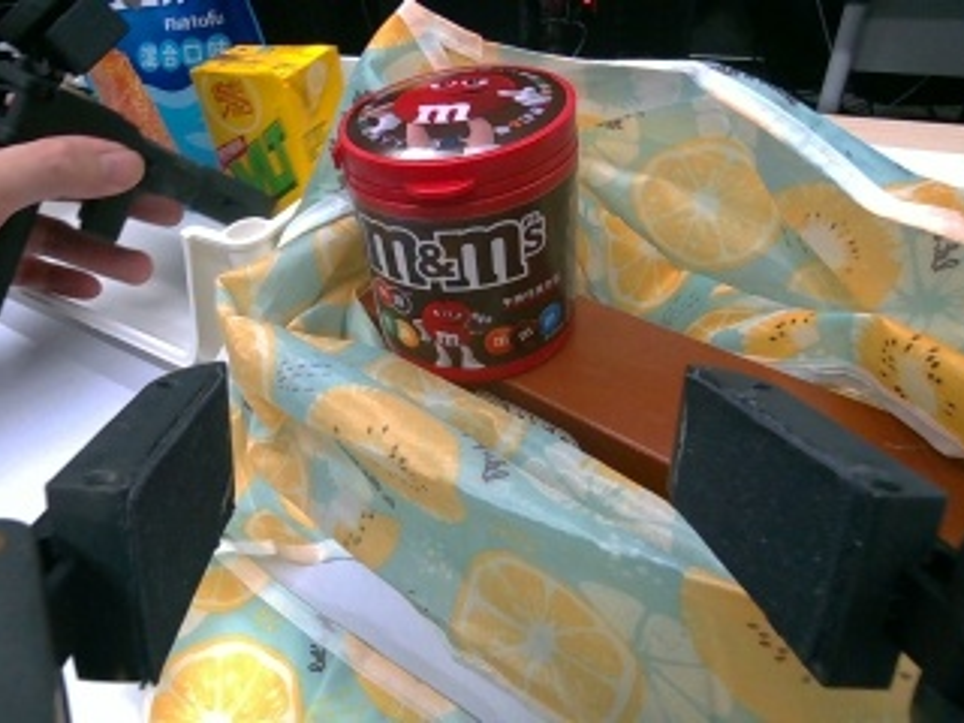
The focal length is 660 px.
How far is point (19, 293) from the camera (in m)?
0.361
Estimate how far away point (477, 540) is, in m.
0.154
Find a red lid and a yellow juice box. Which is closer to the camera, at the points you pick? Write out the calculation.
Red lid: at (459, 137), depth ≈ 15.9 cm
Yellow juice box: at (269, 85), depth ≈ 30.5 cm
Comparison: 15.9 < 30.5
Closer to the camera: red lid
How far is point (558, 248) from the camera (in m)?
0.179
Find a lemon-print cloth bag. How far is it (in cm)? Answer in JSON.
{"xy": [832, 263], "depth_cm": 20.6}
